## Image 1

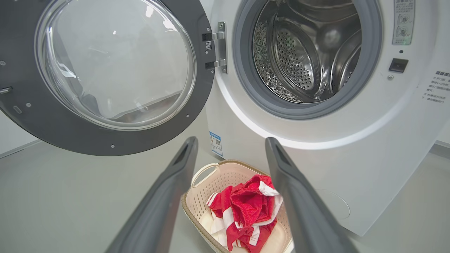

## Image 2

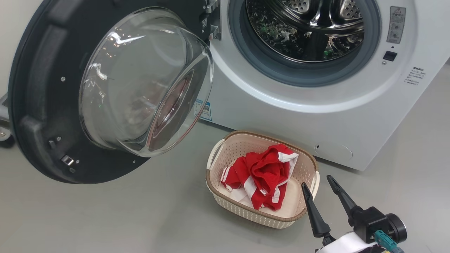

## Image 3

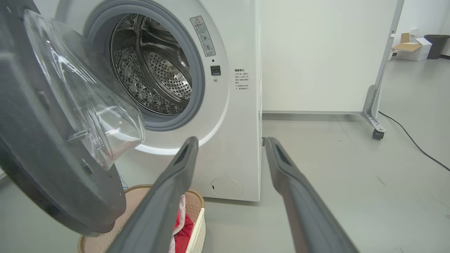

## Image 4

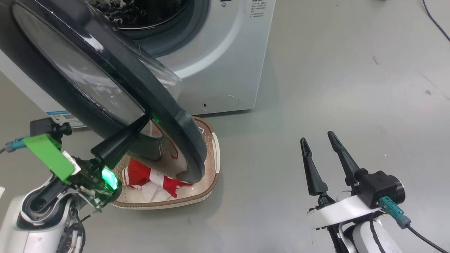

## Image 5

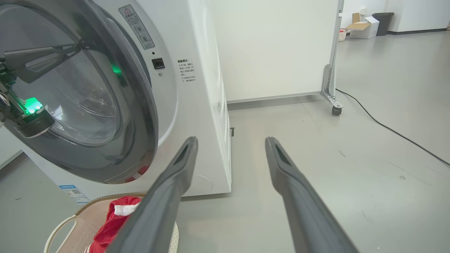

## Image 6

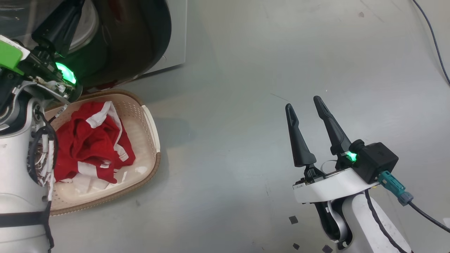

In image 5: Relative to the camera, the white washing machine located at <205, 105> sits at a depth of 0.376 m.
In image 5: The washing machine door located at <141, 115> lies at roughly 0.287 m from the camera.
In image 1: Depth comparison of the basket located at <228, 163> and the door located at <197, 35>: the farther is the basket.
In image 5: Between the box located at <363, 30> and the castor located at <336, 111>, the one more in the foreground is the castor.
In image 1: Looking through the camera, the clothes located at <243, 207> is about 0.403 m away.
